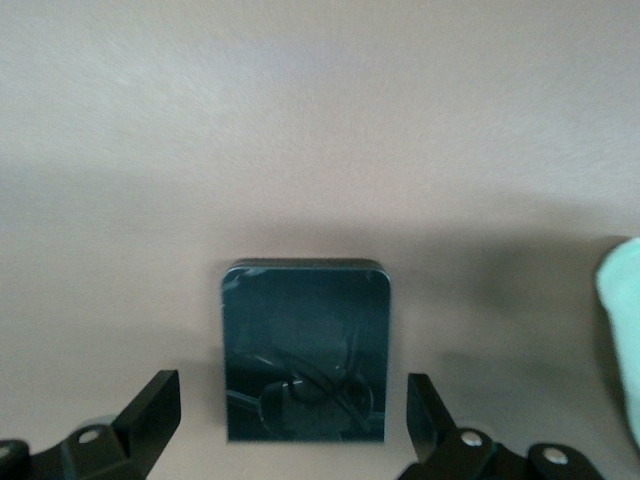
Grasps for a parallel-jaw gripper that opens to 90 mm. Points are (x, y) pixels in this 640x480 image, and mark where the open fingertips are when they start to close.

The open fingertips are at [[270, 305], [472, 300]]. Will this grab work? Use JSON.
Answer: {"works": false, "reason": "finger_hits_object"}

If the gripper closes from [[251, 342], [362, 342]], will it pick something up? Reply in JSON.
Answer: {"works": false, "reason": "too_narrow"}

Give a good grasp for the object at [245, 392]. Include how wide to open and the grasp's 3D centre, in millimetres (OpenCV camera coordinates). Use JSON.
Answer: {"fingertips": [[206, 348], [405, 348]], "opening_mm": 90, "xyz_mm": [-7, 48, 175]}

